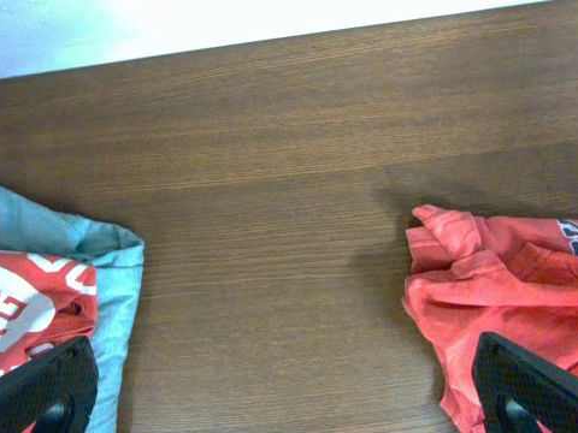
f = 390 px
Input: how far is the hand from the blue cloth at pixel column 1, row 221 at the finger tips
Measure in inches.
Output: Something like 15 inches.
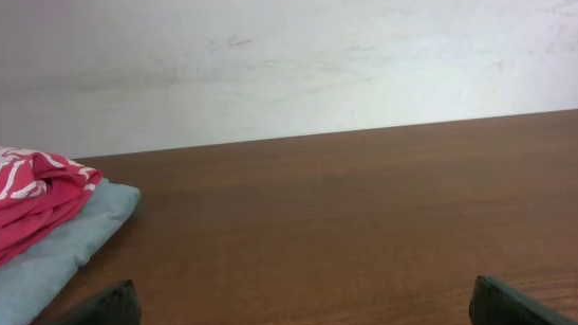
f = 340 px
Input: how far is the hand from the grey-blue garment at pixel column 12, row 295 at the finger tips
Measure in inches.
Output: Something like 12 inches.
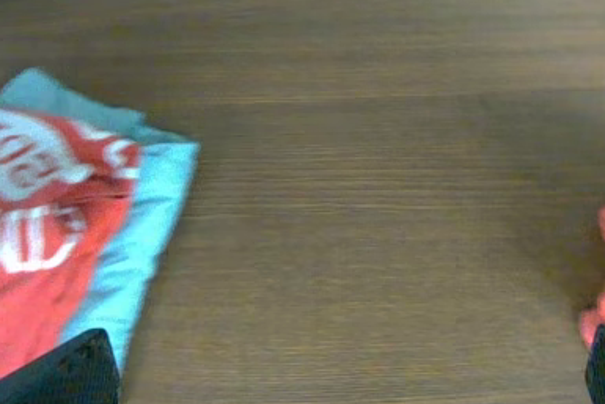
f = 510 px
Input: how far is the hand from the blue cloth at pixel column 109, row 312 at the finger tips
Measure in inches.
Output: Something like 13 inches.
